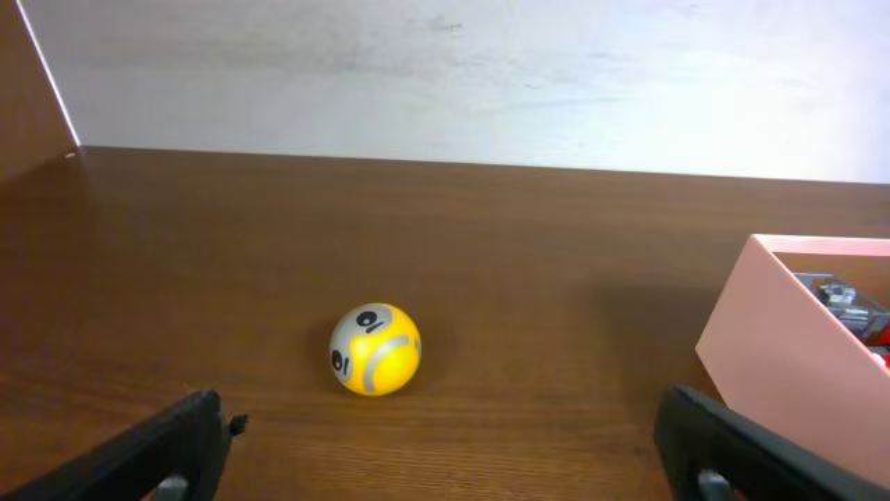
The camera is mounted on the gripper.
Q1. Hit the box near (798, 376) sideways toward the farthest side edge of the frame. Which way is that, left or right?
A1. left

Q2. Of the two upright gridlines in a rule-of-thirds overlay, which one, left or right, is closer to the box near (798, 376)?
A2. right

